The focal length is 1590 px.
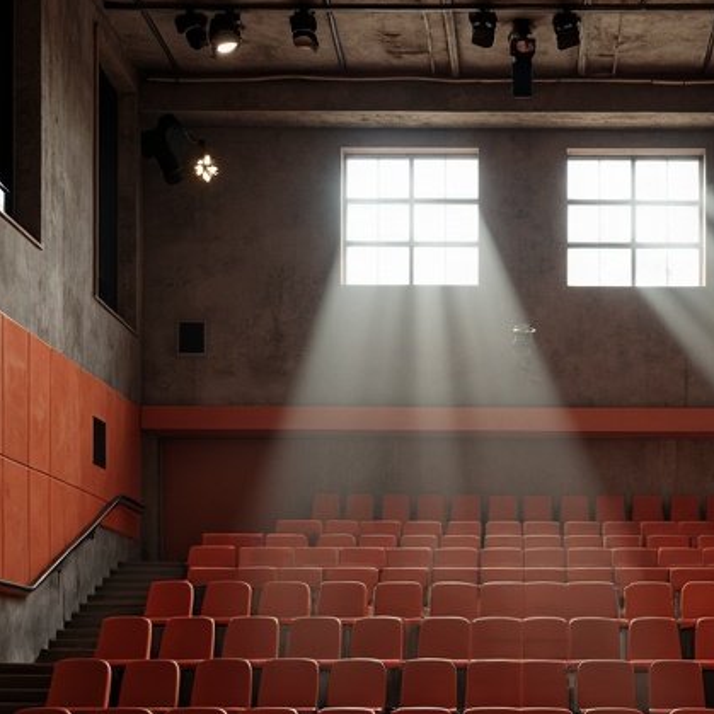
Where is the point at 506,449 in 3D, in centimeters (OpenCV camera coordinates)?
(150, 92, 1582)

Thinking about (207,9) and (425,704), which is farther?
(207,9)

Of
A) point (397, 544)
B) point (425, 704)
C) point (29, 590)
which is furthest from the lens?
point (397, 544)

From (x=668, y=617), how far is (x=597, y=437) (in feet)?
17.9

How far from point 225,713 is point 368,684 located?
1004 millimetres

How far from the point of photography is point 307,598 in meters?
11.0

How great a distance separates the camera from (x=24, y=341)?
37.7 feet

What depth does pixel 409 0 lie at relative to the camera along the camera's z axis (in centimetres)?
1364

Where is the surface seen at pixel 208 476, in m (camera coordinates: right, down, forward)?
(-1.45, 1.18, 16.00)

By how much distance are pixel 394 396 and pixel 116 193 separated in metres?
3.27

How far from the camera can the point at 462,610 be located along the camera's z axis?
10.9m

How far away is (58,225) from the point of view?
41.0 feet

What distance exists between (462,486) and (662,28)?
4863mm

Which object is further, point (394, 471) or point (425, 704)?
point (394, 471)

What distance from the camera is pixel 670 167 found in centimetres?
1608

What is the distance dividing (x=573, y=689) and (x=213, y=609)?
9.81ft

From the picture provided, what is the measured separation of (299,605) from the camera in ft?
36.1

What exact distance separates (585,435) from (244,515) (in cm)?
345

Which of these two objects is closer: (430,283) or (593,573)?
(593,573)

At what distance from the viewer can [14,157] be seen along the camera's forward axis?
465 inches

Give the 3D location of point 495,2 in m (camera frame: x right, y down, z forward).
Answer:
(1.18, -3.03, 13.59)

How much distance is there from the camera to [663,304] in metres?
15.7

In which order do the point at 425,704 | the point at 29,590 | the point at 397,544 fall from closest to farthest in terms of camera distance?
the point at 425,704 < the point at 29,590 < the point at 397,544
